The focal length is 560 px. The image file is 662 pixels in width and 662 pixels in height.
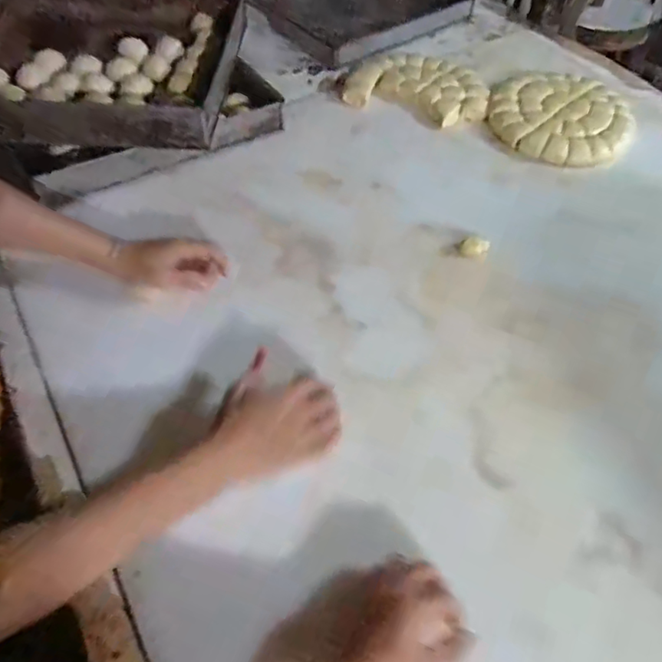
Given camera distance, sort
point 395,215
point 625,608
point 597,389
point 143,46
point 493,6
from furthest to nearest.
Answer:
1. point 493,6
2. point 143,46
3. point 395,215
4. point 597,389
5. point 625,608

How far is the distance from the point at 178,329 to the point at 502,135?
0.657m

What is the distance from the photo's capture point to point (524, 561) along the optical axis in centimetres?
55.3

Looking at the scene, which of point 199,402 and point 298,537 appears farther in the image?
point 199,402

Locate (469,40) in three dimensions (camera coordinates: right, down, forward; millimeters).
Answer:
(312, -654, 1204)

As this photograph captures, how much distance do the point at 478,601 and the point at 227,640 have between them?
0.780 feet

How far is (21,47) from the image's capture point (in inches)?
39.01

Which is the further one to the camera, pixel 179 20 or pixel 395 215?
pixel 179 20

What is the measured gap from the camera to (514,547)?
1.836 feet

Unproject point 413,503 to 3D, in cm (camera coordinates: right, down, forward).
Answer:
(8.7, 17.8, 58.3)

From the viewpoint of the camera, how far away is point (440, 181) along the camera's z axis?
0.882 m

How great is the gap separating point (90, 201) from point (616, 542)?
0.791 metres

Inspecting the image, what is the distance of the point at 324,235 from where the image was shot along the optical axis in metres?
0.808

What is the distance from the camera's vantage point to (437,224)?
824mm

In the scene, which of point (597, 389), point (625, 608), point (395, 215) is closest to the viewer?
point (625, 608)

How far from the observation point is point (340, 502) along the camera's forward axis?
1.896 feet

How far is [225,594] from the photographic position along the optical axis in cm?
53.7

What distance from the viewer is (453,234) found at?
2.658 feet

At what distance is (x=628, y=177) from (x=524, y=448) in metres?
0.561

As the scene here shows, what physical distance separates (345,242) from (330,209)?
0.231 feet

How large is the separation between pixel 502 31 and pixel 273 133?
69.2 centimetres

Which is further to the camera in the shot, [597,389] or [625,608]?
[597,389]

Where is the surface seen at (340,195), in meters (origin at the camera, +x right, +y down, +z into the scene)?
(0.016, -0.212, 0.865)
